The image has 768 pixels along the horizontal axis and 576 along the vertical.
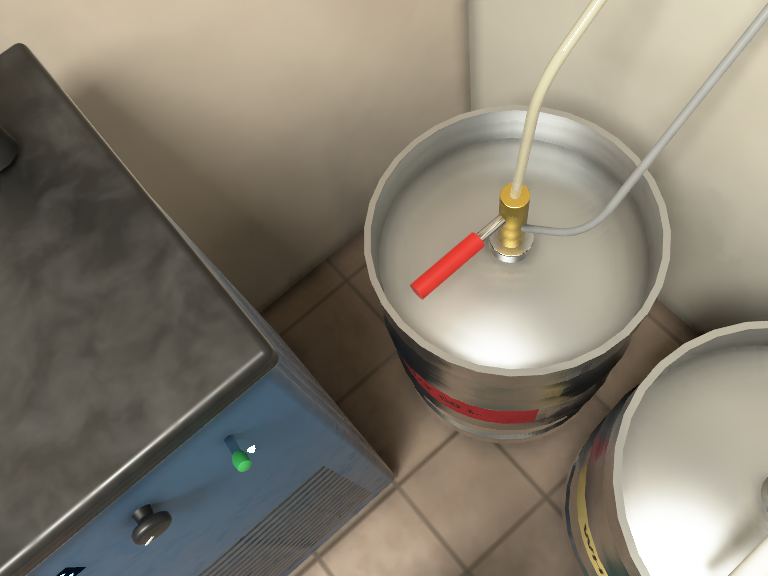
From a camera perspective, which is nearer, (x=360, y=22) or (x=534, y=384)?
(x=534, y=384)

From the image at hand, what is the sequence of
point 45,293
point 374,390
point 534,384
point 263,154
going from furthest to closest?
point 374,390, point 263,154, point 534,384, point 45,293

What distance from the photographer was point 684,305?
1.275m

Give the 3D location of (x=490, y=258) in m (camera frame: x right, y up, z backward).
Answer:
(0.145, 0.040, -0.899)

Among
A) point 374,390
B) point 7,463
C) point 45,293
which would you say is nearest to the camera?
point 7,463

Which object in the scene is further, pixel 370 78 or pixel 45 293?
pixel 370 78

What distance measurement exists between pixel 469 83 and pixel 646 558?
95.7 centimetres

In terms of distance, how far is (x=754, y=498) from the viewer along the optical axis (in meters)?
0.746

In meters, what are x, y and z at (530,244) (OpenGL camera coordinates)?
(0.194, 0.058, -0.877)

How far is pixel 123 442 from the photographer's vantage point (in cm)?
46.3

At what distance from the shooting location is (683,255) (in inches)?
45.66

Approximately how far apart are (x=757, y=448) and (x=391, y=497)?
691 mm

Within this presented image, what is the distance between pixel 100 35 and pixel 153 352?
0.451 m

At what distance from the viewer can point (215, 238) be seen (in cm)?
115.9

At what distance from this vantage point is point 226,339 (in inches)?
18.96

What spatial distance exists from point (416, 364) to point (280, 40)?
1.659ft

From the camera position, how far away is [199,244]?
1.141 meters

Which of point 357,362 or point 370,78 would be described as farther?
point 357,362

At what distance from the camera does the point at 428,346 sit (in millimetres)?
823

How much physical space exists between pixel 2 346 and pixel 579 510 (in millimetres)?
821

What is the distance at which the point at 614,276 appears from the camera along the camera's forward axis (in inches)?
34.68

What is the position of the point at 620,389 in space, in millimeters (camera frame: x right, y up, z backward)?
(460, -197, -1288)

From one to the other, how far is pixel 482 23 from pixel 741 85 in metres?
0.505
